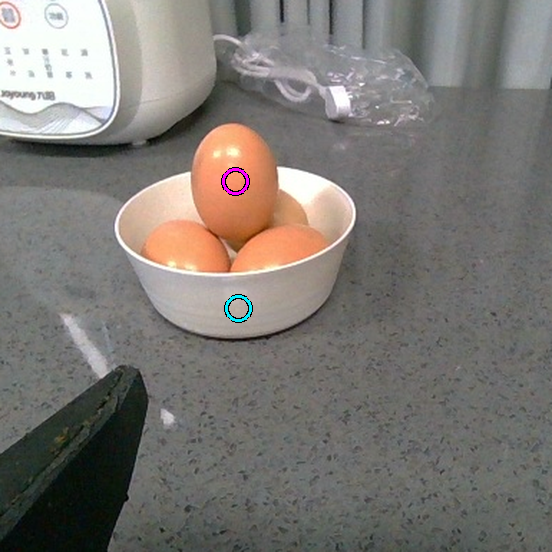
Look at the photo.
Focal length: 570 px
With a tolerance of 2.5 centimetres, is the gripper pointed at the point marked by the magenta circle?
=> No.
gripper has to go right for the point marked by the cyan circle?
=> No.
